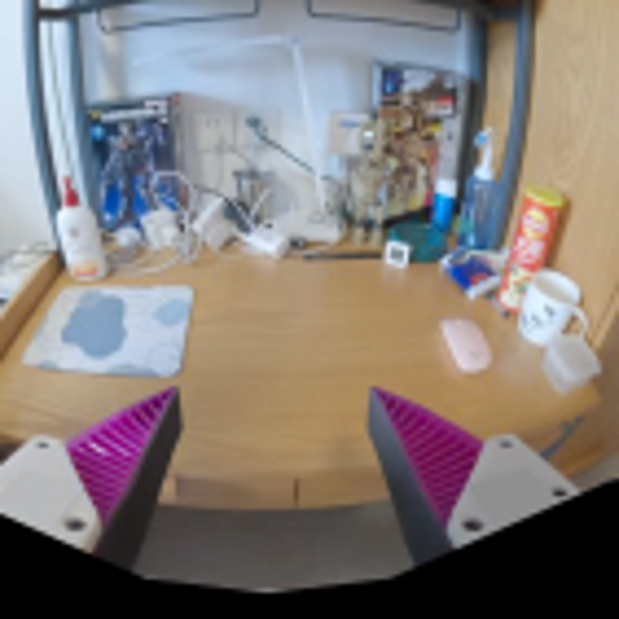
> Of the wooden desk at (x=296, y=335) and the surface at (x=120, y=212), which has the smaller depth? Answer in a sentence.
When the wooden desk at (x=296, y=335) and the surface at (x=120, y=212) are compared by distance to the camera, the closer is the wooden desk at (x=296, y=335).
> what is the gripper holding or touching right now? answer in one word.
nothing
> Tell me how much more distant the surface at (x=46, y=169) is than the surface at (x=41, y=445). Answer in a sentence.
The depth of the surface at (x=46, y=169) exceeds that of the surface at (x=41, y=445) by 46.1 cm.
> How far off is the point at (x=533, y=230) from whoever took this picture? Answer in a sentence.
The z-distance from the camera to the point at (x=533, y=230) is 52.7 cm.
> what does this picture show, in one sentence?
a wooden desk seen from above a gripper's two jaws, with a mouse pad, a pink mouse and assorted items along the back and right side.
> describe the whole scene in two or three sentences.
a light wooden desk stands against a white wall, with a gripper's two purple-lined jaws open at the near edge. a grey and white mouse pad lies on the left, and a pink mouse, a white mug and a red can with a yellow lid are on the right. along the back there are white cables, a white lamp, bottles and two colourful boxes or pictures with robot-like figures.
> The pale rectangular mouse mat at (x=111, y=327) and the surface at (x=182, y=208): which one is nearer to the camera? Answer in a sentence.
Checking the pale rectangular mouse mat at (x=111, y=327) against the surface at (x=182, y=208), the one with less depth is the pale rectangular mouse mat at (x=111, y=327).
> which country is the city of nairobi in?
nairobi is in kenya.
